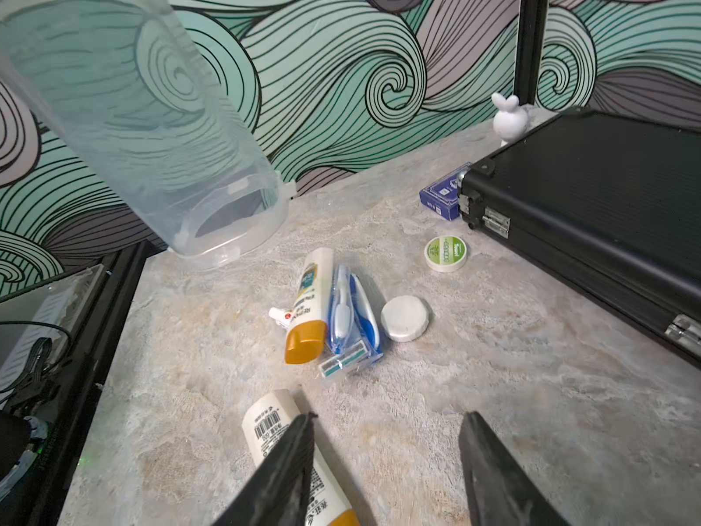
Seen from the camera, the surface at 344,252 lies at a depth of 382mm.
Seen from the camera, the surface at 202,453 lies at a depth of 257mm.
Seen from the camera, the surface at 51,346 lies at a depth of 378mm.
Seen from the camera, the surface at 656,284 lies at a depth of 181mm.
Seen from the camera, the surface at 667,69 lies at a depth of 331mm.
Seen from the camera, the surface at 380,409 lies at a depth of 237mm.
